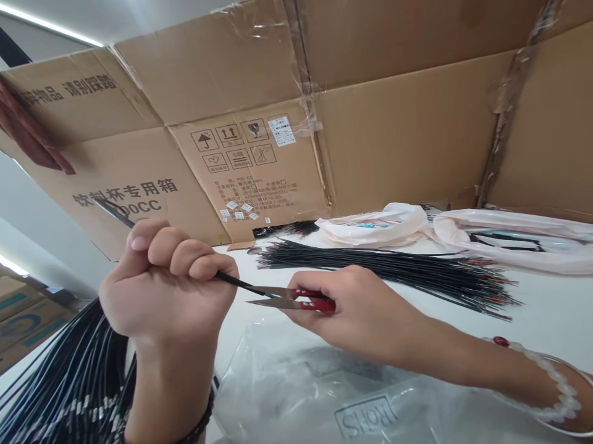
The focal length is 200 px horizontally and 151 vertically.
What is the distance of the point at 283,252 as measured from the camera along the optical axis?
1.821 feet

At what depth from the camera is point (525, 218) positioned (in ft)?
1.500

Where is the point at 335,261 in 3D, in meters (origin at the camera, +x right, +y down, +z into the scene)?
(0.097, 0.130, 0.483)

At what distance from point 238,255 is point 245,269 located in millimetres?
101

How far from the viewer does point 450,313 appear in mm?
327

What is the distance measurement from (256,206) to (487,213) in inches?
25.54

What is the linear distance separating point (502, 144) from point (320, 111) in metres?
0.515

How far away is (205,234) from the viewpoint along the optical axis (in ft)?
2.341

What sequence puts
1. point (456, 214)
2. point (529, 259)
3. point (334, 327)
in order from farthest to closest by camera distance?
point (456, 214) → point (529, 259) → point (334, 327)

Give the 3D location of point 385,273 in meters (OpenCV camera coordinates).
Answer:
(0.191, 0.147, 0.420)

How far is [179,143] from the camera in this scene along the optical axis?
54.7 centimetres

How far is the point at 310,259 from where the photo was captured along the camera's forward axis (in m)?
0.512

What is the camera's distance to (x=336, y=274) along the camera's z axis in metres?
0.133

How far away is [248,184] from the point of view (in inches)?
23.81

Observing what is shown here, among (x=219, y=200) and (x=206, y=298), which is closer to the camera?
(x=206, y=298)

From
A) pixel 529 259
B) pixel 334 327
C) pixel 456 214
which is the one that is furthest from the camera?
pixel 456 214

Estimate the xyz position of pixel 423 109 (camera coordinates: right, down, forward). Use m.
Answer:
(0.316, -0.373, 0.484)

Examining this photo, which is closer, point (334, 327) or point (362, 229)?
point (334, 327)

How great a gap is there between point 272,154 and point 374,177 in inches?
12.44

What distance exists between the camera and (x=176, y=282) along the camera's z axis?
0.143m

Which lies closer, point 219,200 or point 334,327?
point 334,327

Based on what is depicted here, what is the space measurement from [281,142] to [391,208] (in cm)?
42.9

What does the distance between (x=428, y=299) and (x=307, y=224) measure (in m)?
0.474
